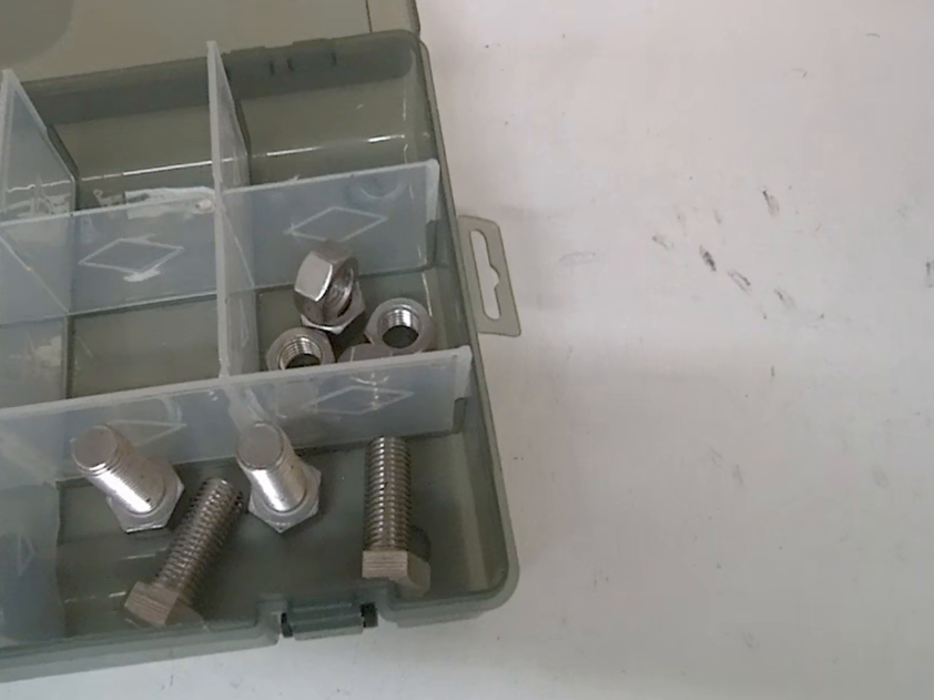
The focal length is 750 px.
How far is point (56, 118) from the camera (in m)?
0.283
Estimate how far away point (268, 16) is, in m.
0.349
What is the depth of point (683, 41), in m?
0.335
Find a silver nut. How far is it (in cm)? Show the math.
Pixel: (328, 275)
Opposite edges: (319, 243), (335, 333)
Size in pixels = sqrt((335 - 319)^2 + (333 - 243)^2) = 91 px
Real size: about 3.1 cm
Distance from the camera = focal length * real size / size in pixels = 750 * 3.1 / 91 = 25.5 cm
